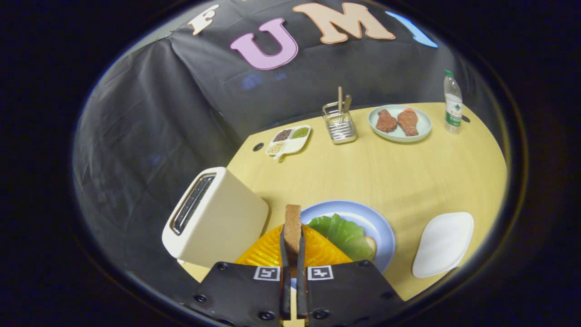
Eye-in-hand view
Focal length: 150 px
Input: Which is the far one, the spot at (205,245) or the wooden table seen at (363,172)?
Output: The wooden table seen at (363,172) is deeper.
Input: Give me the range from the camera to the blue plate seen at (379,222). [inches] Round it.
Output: It's 8 in away.
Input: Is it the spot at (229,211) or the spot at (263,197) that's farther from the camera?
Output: I'd go with the spot at (263,197).
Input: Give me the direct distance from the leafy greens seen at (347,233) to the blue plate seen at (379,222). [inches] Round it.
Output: They're about 2 in apart.
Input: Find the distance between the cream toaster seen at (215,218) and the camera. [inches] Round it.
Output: It's 8 in away.
